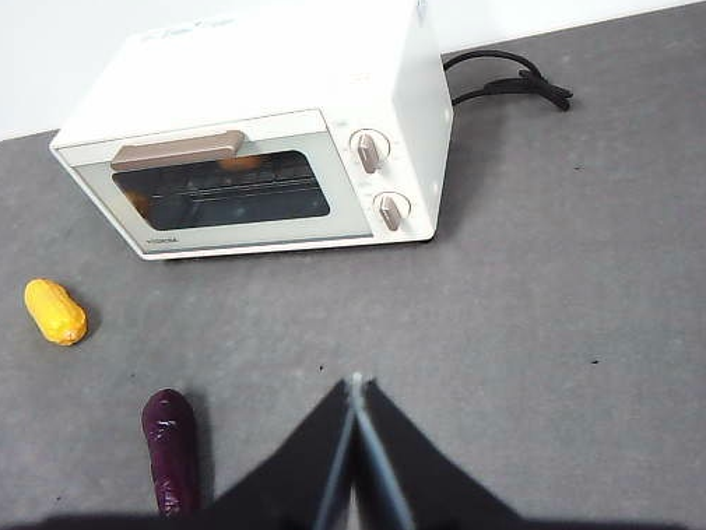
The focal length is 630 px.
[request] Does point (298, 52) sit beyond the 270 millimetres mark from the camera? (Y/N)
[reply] Y
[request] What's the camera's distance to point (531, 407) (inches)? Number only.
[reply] 20.3
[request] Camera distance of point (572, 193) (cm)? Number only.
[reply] 65.4
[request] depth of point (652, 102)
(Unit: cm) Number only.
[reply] 70.5
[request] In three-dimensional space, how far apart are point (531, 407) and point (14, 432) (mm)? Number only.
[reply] 530
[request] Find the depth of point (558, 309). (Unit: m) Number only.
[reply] 0.567
